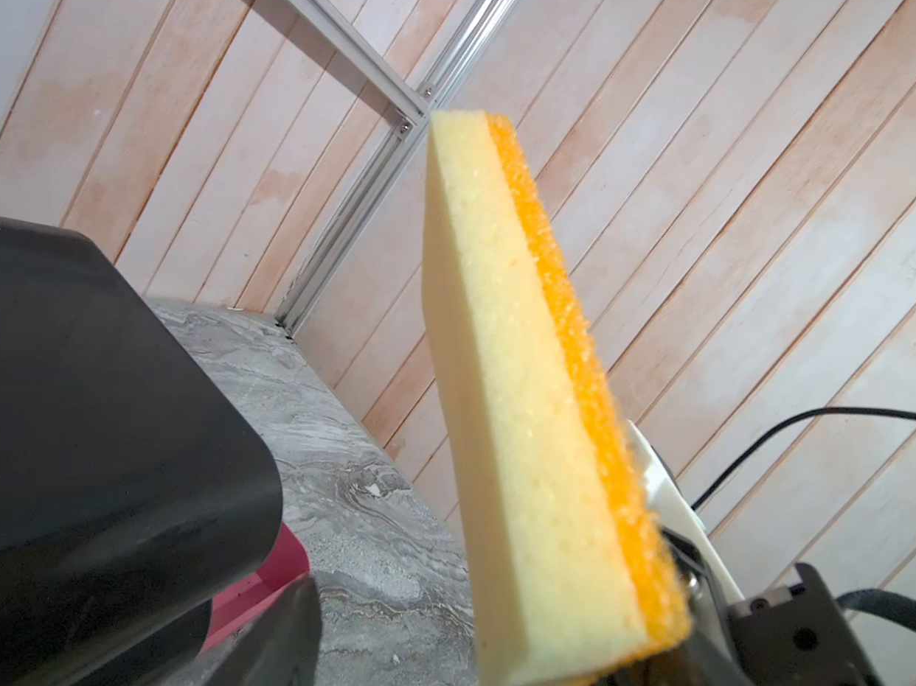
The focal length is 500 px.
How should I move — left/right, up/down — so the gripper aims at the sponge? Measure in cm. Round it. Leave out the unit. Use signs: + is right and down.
(0, -5)
